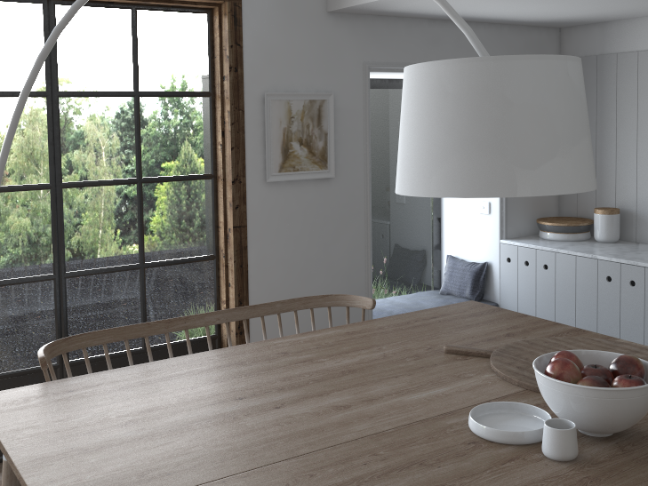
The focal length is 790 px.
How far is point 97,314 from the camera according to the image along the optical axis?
154 inches

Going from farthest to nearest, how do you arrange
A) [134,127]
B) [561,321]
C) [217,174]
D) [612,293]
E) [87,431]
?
[561,321] → [612,293] → [217,174] → [134,127] → [87,431]

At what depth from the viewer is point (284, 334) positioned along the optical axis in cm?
435

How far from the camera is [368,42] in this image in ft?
14.5

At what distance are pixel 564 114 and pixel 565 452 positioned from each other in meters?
0.80

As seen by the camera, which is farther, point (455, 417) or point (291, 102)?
point (291, 102)

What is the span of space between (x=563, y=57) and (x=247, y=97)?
2.61 m

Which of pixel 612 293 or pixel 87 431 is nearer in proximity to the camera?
pixel 87 431

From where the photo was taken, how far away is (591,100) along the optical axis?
5105mm

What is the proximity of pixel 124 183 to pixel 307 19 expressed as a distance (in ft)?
4.30

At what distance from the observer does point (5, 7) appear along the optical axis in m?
3.48

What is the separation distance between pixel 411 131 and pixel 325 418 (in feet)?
2.91

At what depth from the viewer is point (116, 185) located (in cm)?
387

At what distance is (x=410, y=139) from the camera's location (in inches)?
67.4

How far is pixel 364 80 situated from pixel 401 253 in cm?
150

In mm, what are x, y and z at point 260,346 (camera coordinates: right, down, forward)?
(-226, 369, 2878)

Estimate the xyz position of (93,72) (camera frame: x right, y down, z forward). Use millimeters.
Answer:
(-1113, -822, 3732)

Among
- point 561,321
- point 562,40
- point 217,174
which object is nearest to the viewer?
point 217,174

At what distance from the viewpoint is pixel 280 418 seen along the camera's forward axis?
7.19 ft

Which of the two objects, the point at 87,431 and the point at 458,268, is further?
the point at 458,268

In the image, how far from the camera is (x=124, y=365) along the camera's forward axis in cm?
402

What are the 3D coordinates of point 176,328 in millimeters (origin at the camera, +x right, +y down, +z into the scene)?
(-564, 324, 3052)

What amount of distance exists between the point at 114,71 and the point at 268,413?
7.27 feet
